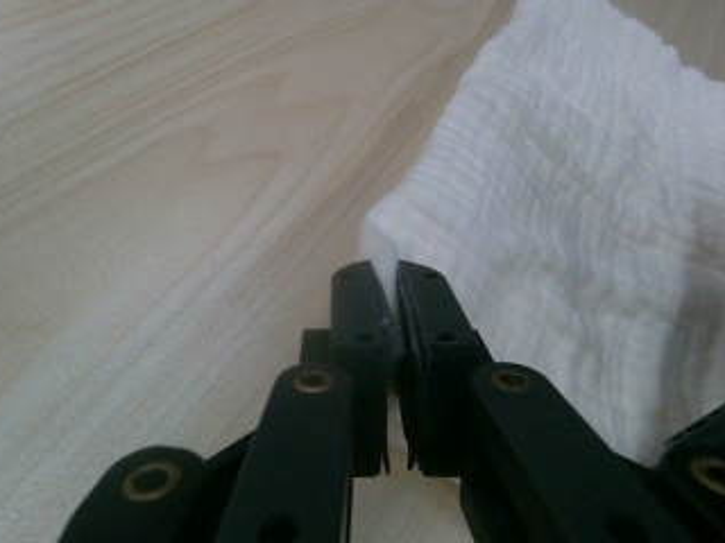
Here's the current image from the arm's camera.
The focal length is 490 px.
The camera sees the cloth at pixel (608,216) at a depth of 202 mm.
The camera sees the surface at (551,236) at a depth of 176 mm.
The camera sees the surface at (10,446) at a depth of 96 mm.
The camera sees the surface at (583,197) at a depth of 200 mm.
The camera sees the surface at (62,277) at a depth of 114 mm.
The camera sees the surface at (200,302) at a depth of 124 mm.
